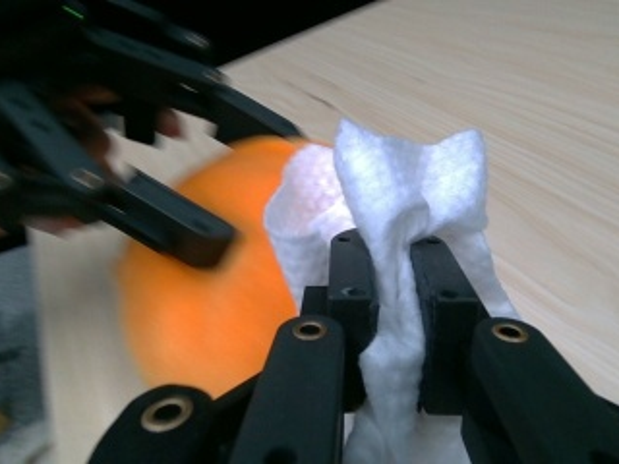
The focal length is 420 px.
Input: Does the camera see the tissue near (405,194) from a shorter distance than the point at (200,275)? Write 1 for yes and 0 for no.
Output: 1
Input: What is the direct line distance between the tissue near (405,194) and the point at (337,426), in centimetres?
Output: roughly 6 centimetres
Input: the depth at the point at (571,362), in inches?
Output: roughly 7 inches
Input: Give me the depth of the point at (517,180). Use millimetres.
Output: roughly 254 millimetres
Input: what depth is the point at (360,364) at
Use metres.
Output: roughly 0.08 metres
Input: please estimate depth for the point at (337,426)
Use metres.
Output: roughly 0.05 metres
